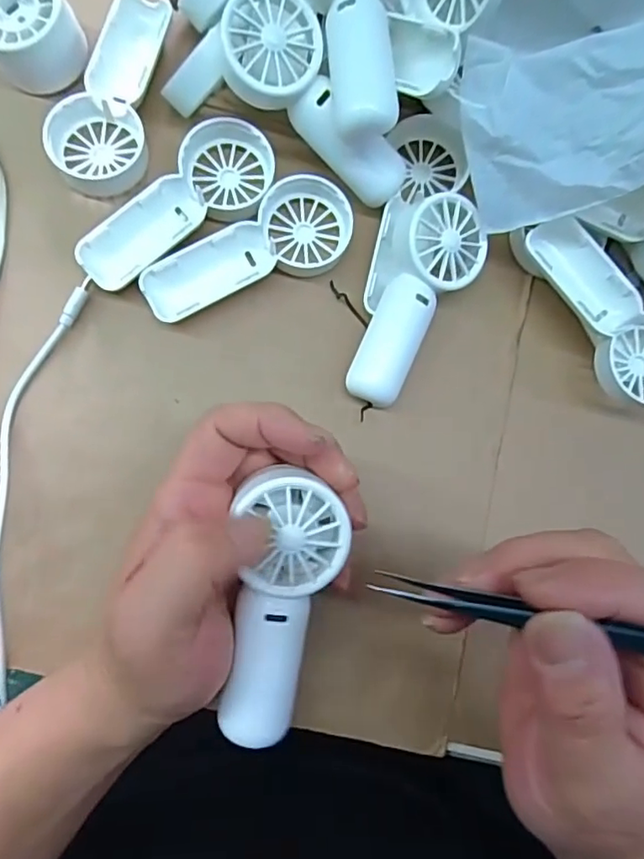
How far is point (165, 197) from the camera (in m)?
0.28
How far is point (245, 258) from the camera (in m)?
0.28
